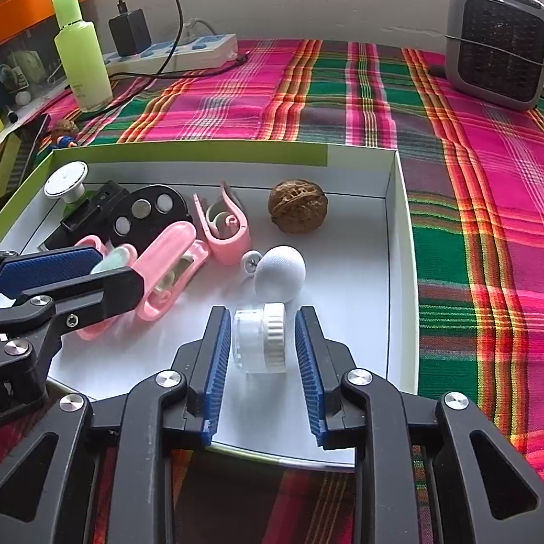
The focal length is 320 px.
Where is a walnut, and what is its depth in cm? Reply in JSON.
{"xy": [298, 205], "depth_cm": 15.4}
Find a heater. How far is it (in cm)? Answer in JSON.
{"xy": [497, 42], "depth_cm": 20.5}
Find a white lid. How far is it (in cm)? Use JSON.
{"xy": [259, 337], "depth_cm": 10.7}
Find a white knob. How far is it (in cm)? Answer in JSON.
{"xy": [280, 272], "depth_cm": 13.0}
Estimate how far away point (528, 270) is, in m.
0.134
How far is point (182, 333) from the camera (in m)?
0.140
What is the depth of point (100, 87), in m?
0.318
